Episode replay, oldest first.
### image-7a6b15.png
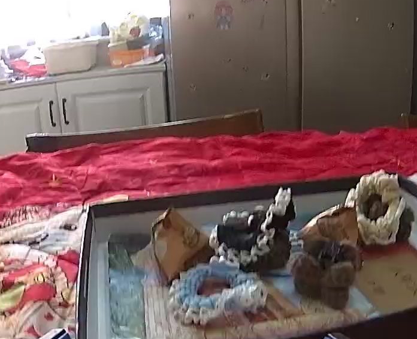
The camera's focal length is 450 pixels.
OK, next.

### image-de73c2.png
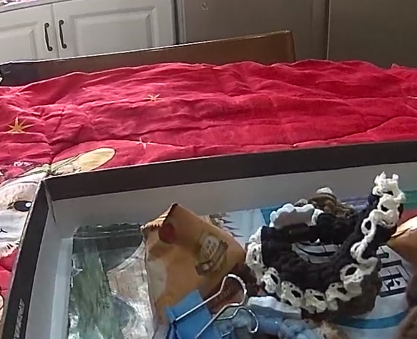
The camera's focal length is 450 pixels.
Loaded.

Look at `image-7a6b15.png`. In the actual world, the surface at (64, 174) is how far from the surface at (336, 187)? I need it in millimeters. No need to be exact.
The segment joining the surface at (64, 174) and the surface at (336, 187) has a length of 350 mm.
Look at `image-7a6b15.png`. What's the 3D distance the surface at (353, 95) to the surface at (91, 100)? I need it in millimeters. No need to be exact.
The straight-line distance between the surface at (353, 95) and the surface at (91, 100) is 1056 mm.
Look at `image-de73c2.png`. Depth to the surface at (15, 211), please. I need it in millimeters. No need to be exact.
Looking through the camera, the surface at (15, 211) is about 274 mm away.
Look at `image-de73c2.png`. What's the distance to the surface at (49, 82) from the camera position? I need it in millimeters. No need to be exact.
The surface at (49, 82) lies at roughly 487 mm from the camera.
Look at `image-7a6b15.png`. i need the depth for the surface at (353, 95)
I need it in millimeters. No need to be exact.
Along the camera's viewing axis, the surface at (353, 95) is 1585 mm out.
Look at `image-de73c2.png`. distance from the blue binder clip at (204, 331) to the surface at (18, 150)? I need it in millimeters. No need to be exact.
The blue binder clip at (204, 331) and the surface at (18, 150) are 285 mm apart.
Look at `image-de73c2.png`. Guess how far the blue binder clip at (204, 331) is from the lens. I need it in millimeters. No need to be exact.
Relative to the camera, the blue binder clip at (204, 331) sits at a depth of 135 mm.
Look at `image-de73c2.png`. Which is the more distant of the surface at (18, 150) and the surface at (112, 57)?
In terms of distance to the camera, between the surface at (18, 150) and the surface at (112, 57) the larger belongs to the surface at (112, 57).
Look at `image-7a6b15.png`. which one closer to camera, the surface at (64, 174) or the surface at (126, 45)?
In the depth comparison of the surface at (64, 174) and the surface at (126, 45), the closer one is the surface at (64, 174).
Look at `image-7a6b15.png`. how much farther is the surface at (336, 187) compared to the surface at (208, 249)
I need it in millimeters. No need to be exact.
The surface at (336, 187) is farther from the camera than the surface at (208, 249) by 94 mm.
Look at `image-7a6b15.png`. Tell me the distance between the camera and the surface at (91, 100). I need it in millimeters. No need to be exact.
In camera coordinates, the surface at (91, 100) has a depth of 1838 mm.
